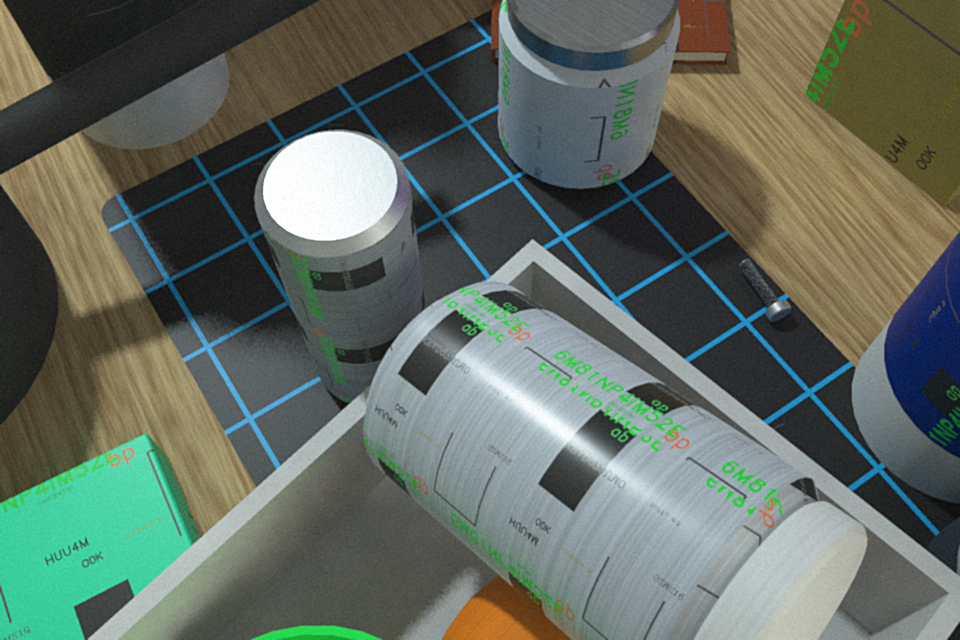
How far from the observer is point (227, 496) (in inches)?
16.22

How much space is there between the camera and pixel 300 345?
443 mm

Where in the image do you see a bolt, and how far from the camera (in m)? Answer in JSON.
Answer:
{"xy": [765, 293], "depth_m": 0.444}

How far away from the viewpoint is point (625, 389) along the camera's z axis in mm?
283

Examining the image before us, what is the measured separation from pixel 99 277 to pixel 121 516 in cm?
13.8

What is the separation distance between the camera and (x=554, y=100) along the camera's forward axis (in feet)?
1.390

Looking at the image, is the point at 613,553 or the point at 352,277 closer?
the point at 613,553

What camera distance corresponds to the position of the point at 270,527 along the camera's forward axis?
0.346 metres

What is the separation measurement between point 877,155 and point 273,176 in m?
0.328

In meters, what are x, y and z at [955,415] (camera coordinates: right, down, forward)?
(0.177, 0.036, 0.354)

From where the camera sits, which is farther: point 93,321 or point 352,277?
point 93,321

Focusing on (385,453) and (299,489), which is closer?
(385,453)

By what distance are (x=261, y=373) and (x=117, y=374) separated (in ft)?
0.222

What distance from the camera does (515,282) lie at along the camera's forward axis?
376 mm

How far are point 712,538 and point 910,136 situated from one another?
1.013 ft

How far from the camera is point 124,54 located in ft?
1.273

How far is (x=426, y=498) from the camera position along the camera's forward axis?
0.305m

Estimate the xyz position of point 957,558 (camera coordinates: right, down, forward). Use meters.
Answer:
(0.178, 0.089, 0.354)
